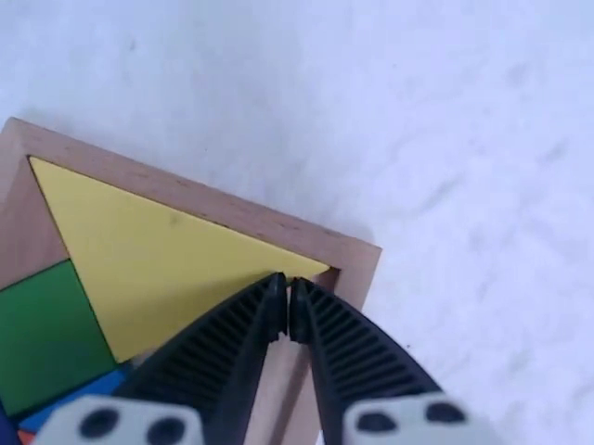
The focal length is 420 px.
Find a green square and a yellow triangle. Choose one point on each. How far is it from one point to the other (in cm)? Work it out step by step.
Green square: at (54, 349), depth ≈ 12.4 cm
Yellow triangle: at (155, 264), depth ≈ 12.7 cm
Offset across the image ≈ 3.8 cm
Depth offset = 12.7 - 12.4 = 0.3 cm
Distance = √(offset across the image² + depth offset²) = √(3.8² + 0.3²) = 3.8 cm
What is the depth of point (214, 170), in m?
0.132
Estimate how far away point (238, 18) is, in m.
0.134
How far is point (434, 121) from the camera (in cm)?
13.2
